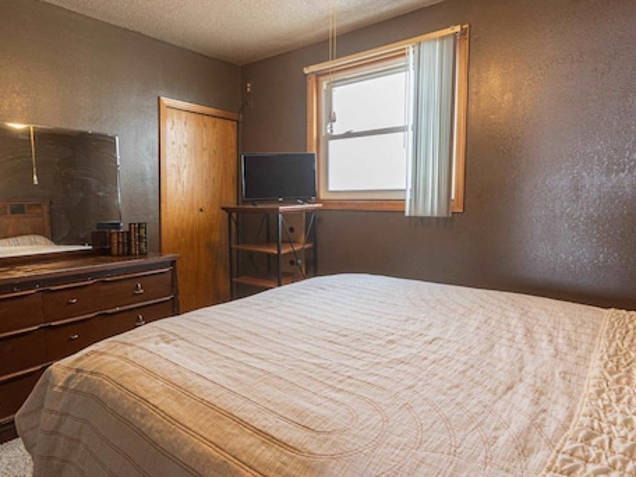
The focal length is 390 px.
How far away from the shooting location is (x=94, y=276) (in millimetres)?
2158

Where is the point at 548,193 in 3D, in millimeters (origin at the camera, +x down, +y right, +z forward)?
(-264, 1296, 2444)

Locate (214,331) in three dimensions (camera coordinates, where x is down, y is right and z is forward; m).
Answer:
(0.31, -0.35, 1.29)

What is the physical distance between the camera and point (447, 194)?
2700 millimetres

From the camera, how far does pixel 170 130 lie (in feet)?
10.3

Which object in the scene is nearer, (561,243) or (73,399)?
(73,399)

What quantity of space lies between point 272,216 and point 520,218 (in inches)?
75.1

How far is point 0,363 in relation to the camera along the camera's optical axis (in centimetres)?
178

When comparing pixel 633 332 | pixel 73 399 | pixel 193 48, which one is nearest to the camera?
pixel 73 399

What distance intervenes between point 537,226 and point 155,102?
281cm

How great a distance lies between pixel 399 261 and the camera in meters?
2.96

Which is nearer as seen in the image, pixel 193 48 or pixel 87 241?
pixel 87 241

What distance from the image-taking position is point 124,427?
2.86 feet

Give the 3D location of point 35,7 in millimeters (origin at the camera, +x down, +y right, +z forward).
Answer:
(-1460, -1785, 2230)

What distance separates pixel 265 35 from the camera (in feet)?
9.97

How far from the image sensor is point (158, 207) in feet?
10.1

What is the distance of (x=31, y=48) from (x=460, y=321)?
286cm

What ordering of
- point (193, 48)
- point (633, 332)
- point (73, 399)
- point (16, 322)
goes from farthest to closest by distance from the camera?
1. point (193, 48)
2. point (16, 322)
3. point (633, 332)
4. point (73, 399)

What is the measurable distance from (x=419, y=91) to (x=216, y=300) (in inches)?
95.7

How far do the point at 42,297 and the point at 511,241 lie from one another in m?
2.71

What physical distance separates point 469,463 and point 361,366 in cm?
41

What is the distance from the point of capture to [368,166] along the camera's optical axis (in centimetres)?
317

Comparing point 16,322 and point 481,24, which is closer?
point 16,322
